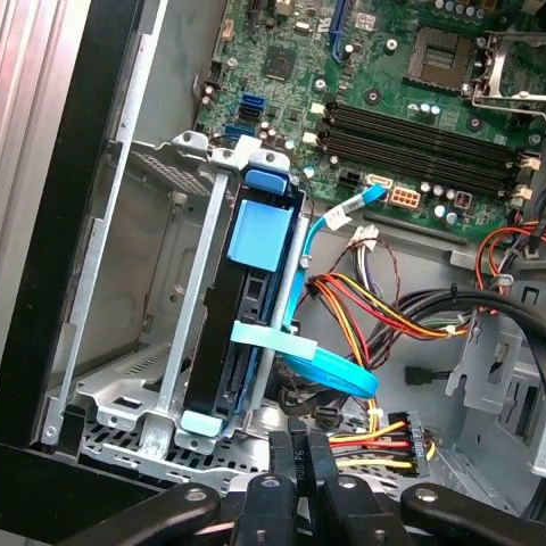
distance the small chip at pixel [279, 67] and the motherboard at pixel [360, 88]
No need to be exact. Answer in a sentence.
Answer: The segment joining the small chip at pixel [279, 67] and the motherboard at pixel [360, 88] has a length of 6 centimetres.
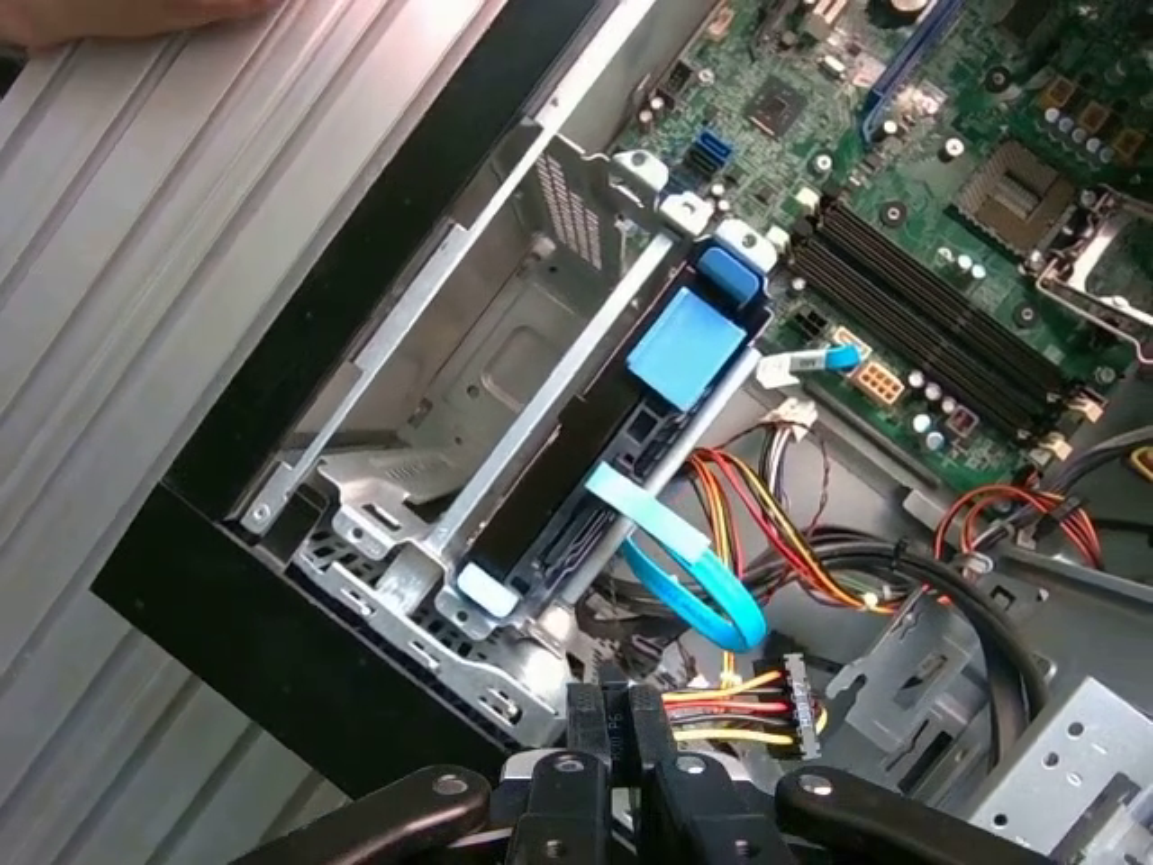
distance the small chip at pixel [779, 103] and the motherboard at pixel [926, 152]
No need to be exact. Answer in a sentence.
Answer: The segment joining the small chip at pixel [779, 103] and the motherboard at pixel [926, 152] has a length of 7 centimetres.
